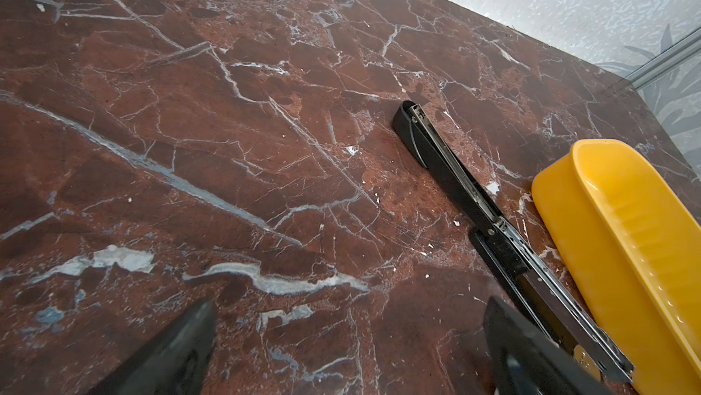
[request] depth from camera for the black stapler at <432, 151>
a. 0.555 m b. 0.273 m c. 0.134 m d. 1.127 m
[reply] b. 0.273 m
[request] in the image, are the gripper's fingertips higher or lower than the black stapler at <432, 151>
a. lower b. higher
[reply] a. lower
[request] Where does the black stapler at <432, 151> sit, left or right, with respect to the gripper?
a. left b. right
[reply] b. right
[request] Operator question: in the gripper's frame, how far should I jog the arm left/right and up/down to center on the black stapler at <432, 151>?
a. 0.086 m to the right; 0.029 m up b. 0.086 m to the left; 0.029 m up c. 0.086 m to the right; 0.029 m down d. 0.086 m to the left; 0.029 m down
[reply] c. 0.086 m to the right; 0.029 m down
